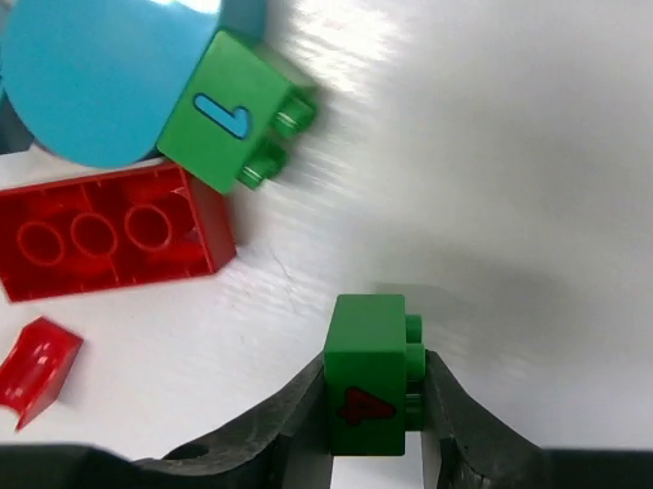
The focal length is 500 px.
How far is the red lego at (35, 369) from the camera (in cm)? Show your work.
Real size ~ 3.1 cm
Edges: (10, 408), (62, 328)
Size in pixels = sqrt((62 - 10)**2 + (408 - 328)**2) = 95 px
Depth = focal length * real size / size in pixels = 500 * 3.1 / 95 = 16.3 cm
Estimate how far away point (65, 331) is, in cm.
16.8
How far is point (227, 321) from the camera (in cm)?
16.6
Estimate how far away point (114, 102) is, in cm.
11.1
